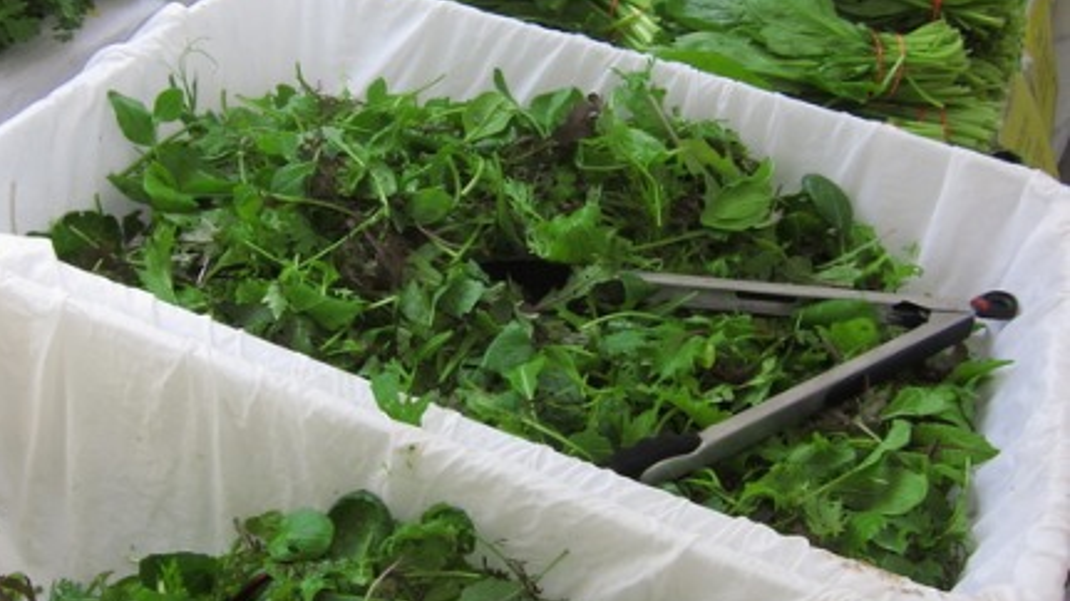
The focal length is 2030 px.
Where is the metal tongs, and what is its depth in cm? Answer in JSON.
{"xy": [798, 398], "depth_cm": 97.7}
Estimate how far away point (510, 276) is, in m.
1.054
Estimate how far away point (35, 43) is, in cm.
124.0
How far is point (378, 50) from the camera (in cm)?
125.3
